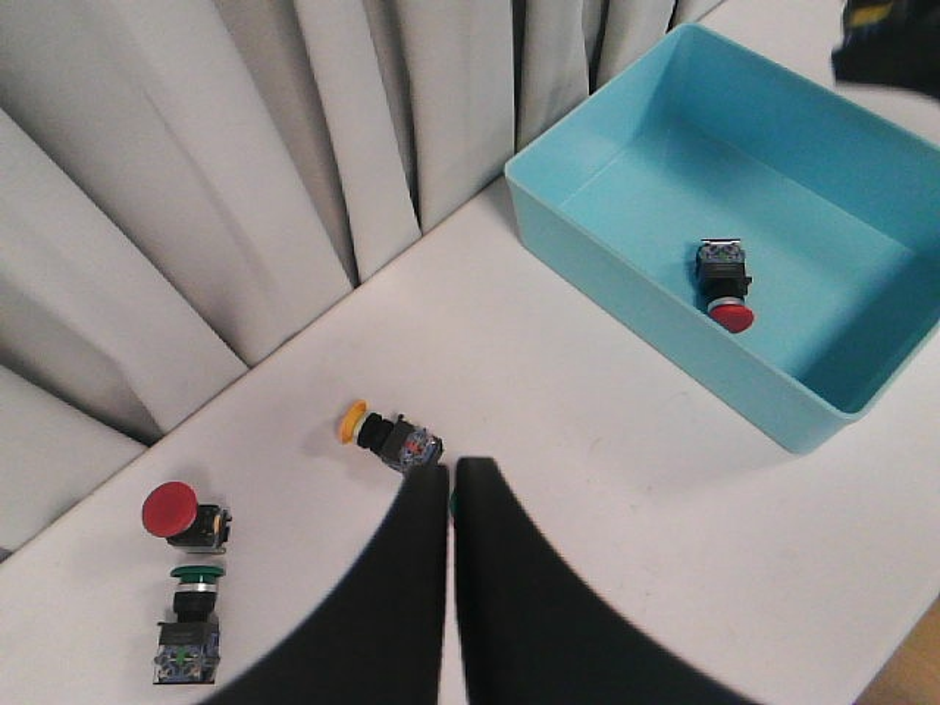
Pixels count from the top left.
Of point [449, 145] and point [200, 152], point [449, 145] is lower.
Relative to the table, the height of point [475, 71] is 6.6 inches.
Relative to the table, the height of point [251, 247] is 6.0 inches.
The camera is 21.6 inches above the table.
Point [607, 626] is 18.6 inches above the table.
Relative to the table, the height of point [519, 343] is 0.0 inches.
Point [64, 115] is 11.7 inches above the table.
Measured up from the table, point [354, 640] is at 18.8 inches.
